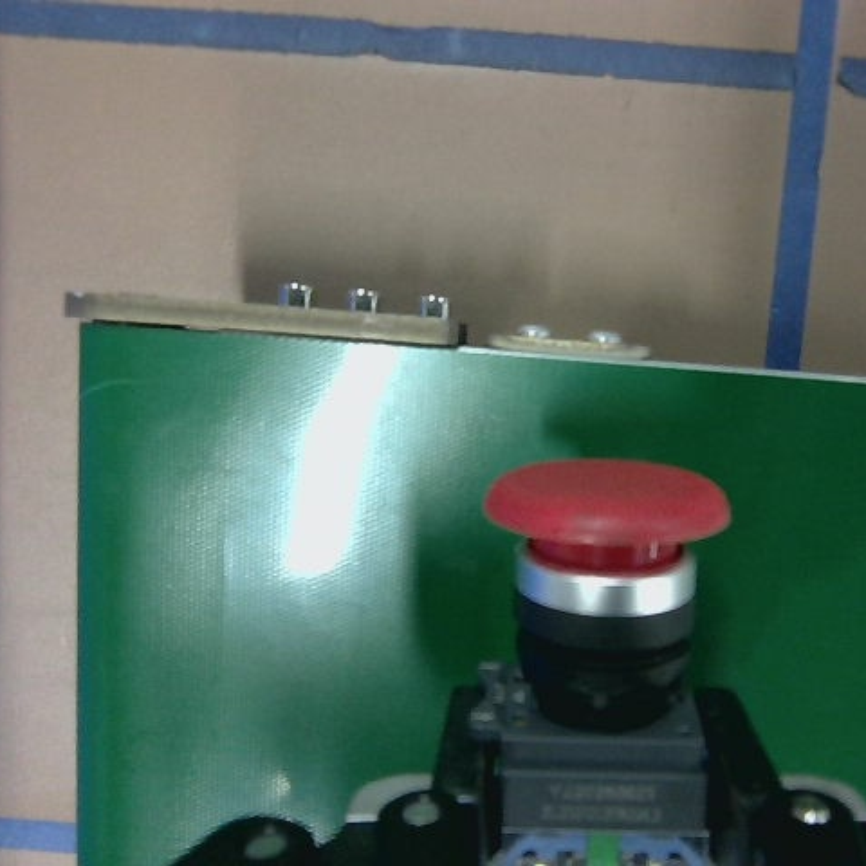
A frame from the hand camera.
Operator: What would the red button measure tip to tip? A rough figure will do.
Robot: 42 millimetres
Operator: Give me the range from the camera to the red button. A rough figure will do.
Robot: 135 millimetres
